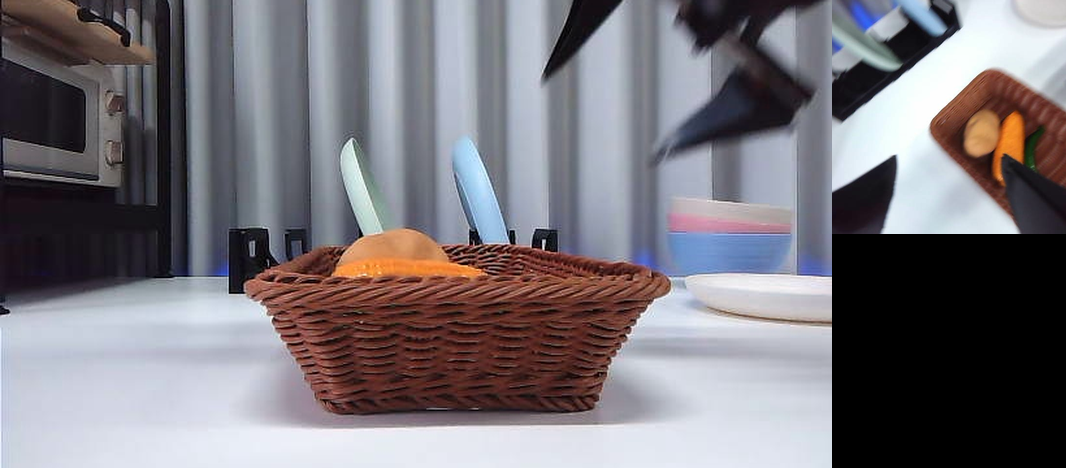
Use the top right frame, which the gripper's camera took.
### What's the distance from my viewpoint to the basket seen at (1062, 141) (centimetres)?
40.3 centimetres

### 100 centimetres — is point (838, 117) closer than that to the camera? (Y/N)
Y

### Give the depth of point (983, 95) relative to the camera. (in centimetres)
46.6 centimetres

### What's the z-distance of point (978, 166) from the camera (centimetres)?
42.6 centimetres

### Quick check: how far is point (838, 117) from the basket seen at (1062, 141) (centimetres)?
49.5 centimetres

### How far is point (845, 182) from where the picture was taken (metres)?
0.488 metres

